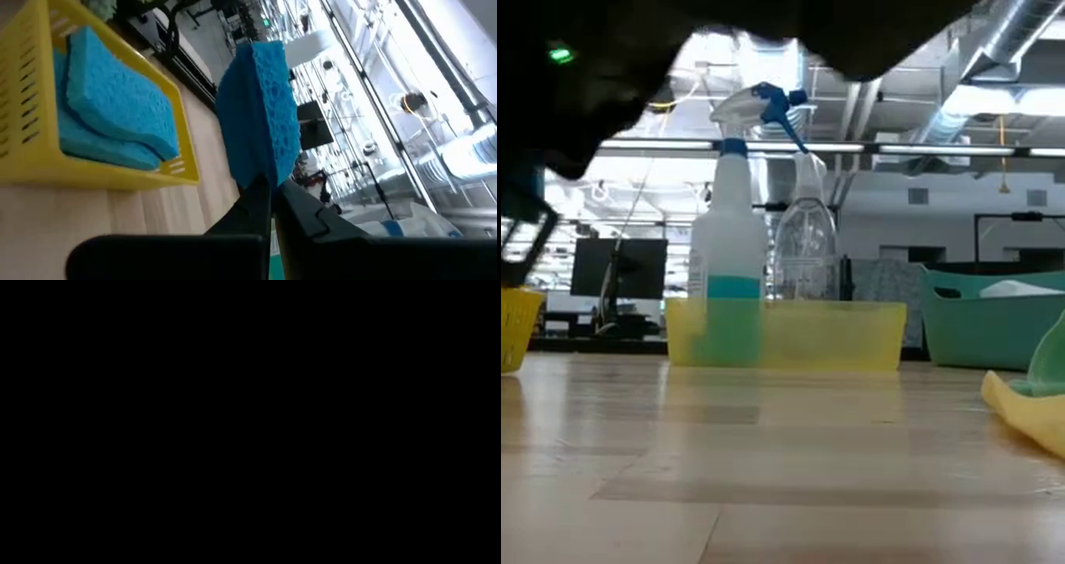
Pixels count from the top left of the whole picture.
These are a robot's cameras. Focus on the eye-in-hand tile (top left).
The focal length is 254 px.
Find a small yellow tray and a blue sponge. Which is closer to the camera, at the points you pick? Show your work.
Small yellow tray: at (117, 175), depth ≈ 14.5 cm
Blue sponge: at (260, 109), depth ≈ 9.5 cm
Compare the depths: 9.5 < 14.5
Closer: blue sponge
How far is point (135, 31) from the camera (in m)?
0.31
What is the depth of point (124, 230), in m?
0.21
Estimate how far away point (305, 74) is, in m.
4.32
